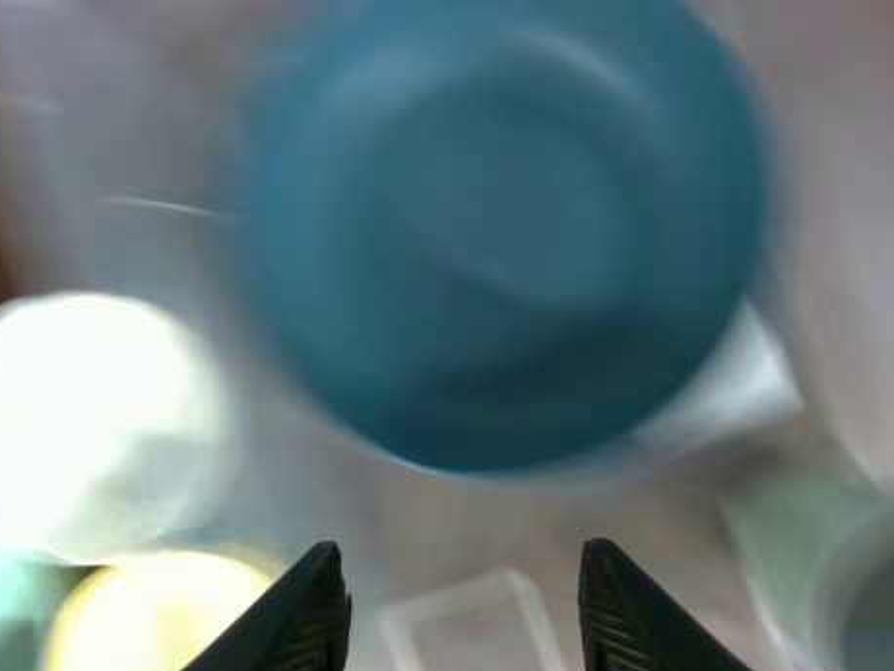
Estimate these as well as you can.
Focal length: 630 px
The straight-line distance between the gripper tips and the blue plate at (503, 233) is 0.20 m.
